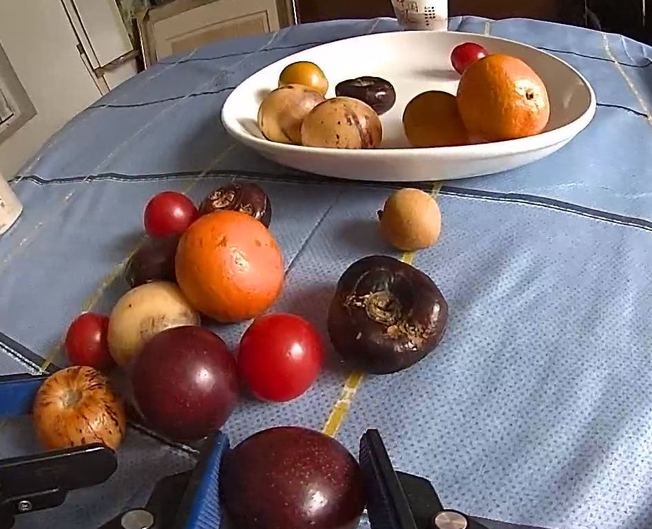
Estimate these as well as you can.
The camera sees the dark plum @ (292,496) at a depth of 87 millimeters.
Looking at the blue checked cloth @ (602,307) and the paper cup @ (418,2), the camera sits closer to the blue checked cloth.
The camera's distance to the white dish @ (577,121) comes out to 189 millimeters.
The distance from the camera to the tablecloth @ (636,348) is 132 millimeters.
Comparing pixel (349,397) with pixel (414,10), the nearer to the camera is pixel (349,397).
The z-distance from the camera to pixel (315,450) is 98 millimeters.
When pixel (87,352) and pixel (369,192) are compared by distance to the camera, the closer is pixel (87,352).
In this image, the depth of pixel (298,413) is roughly 143 millimeters.
